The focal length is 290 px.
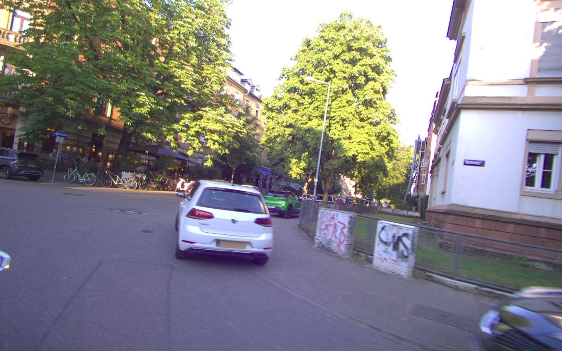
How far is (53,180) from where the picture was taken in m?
18.7

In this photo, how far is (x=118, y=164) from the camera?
22.0 metres

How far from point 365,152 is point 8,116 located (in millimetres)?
23931

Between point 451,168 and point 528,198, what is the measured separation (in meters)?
2.58

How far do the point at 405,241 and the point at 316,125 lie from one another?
1430 cm

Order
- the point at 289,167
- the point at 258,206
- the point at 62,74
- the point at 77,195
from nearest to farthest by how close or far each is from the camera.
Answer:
1. the point at 258,206
2. the point at 77,195
3. the point at 62,74
4. the point at 289,167

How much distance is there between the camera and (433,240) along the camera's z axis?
479 inches

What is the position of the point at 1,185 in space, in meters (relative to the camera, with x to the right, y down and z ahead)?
(-11.75, 0.42, 12.21)

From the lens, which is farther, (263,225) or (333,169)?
(333,169)

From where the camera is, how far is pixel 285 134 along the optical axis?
21.1 metres

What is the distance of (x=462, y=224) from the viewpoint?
948cm

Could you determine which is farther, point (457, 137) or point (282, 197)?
point (282, 197)

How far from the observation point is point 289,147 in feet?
78.8

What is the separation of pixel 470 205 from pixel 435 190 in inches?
536

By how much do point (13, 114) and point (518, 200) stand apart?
28.5 metres

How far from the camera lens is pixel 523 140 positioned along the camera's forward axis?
910cm

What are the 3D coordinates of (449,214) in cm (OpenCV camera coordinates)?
(564, 127, 964)

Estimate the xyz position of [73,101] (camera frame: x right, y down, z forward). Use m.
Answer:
(-10.56, -3.60, 14.88)

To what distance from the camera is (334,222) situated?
7641 mm

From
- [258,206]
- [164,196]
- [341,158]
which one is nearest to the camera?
[258,206]

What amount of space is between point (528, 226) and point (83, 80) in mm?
18432

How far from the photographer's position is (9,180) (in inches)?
599

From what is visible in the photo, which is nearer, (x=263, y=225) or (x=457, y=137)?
(x=263, y=225)
